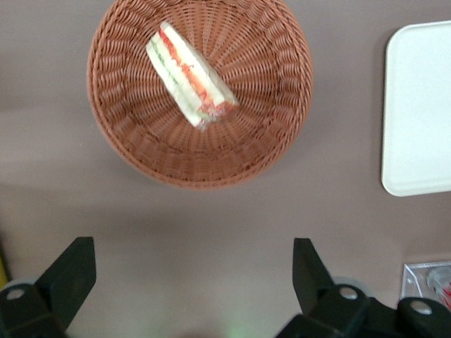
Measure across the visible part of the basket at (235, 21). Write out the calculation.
Real span ≈ 28.9 cm
Opposite edges: (87, 76), (312, 76)
Apparent span = 312 - 87 = 225 px
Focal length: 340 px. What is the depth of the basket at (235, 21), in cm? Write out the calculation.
Distance = focal length * real span / apparent span = 340 * 28.9 / 225 = 43.7 cm
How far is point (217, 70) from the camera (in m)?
0.465
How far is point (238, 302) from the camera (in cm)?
61.8
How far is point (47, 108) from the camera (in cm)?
50.1
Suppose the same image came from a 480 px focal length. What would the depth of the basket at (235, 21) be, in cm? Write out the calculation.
Distance = focal length * real span / apparent span = 480 * 28.9 / 225 = 61.7 cm
